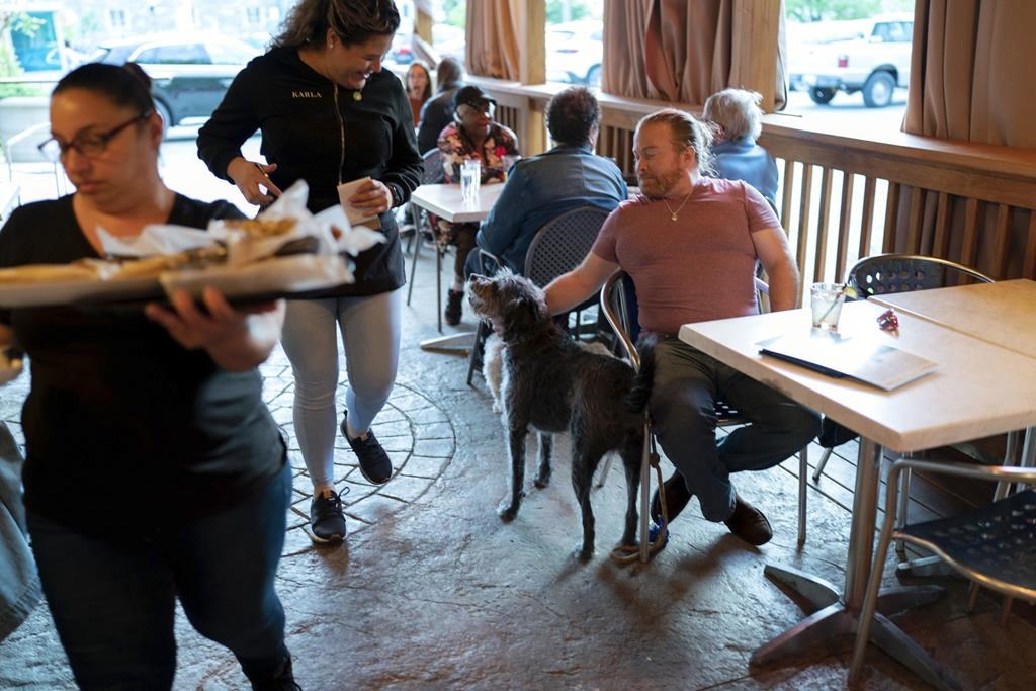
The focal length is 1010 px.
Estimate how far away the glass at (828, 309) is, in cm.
260.4
